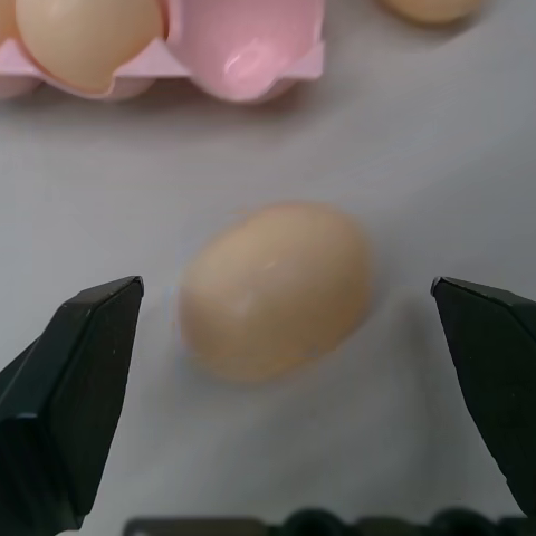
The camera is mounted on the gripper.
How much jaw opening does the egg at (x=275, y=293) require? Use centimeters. About 4.8 cm across.
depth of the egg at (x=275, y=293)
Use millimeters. Estimated at 91 mm.
